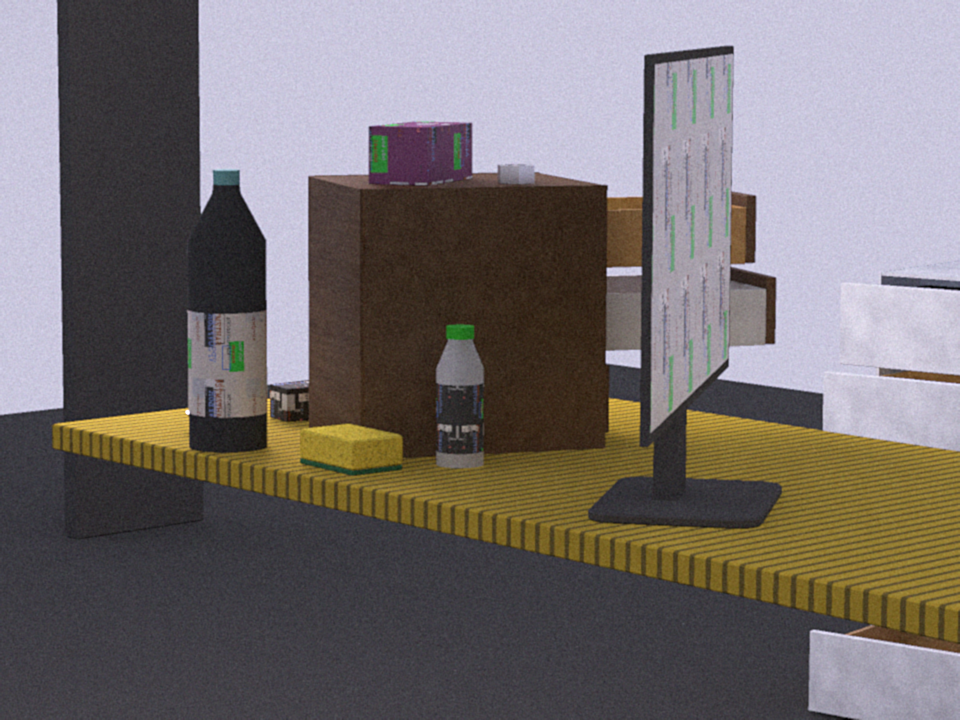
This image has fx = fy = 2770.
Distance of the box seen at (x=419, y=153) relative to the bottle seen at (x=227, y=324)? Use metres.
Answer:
0.28
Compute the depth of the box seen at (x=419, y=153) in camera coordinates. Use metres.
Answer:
3.05
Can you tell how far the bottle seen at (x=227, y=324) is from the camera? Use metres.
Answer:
3.05
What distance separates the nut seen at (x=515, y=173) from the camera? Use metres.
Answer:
3.09
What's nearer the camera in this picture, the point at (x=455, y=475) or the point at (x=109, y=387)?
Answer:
point at (x=455, y=475)
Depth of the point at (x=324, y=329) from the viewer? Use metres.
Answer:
3.17
